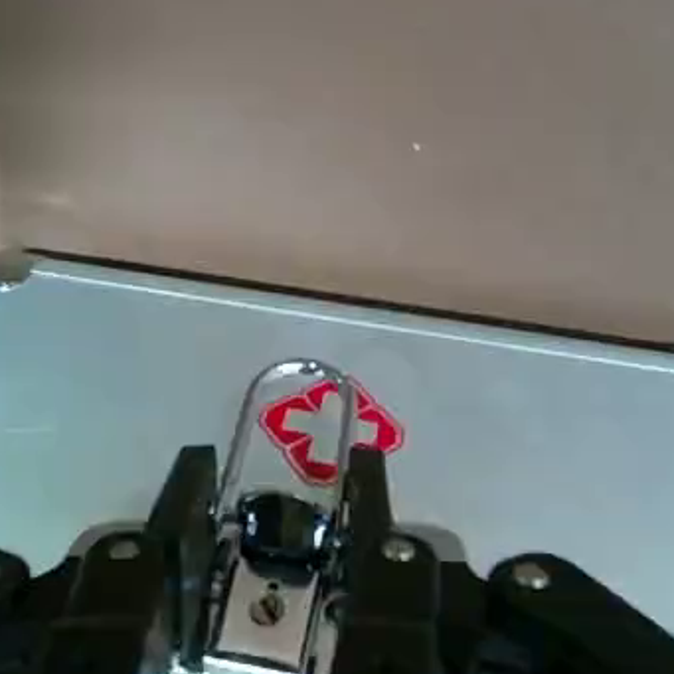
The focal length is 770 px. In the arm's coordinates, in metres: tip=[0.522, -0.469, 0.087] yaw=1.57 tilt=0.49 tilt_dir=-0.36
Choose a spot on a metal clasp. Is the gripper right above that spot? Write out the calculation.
Metal clasp: at (267, 530)
Where the gripper would land: (285, 488)
Offset right in the image ≈ 0.000 m
Offset up in the image ≈ 0.004 m
Image right, in the arm's axes = (cos(yaw), sin(yaw)) = (cos(1.57), sin(1.57)) = (0.001, 1.000)
Image up, in the arm's axes = (-sin(yaw), cos(yaw)) = (-1.000, 0.001)
Move = offset right * image right + offset up * image up = 0.000 * (0.001, 1.000) + 0.004 * (-1.000, 0.001) = (-0.004, 0.000) m
Target = tip + move = (0.522, -0.469) + (-0.004, 0.000) = (0.518, -0.469) m
Distance to move = sqrt((-0.004)^2 + 0.000^2) = 0.004 m
Lined up (within 0.02 m)? 0.004 < 0.02, so yes
